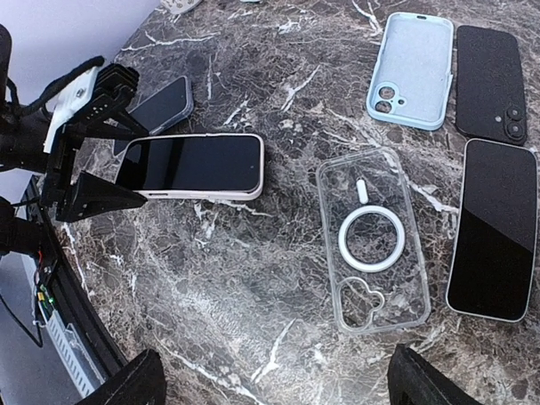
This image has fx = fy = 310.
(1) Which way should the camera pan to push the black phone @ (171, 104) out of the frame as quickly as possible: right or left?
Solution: right
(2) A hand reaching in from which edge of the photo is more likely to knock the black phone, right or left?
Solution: left
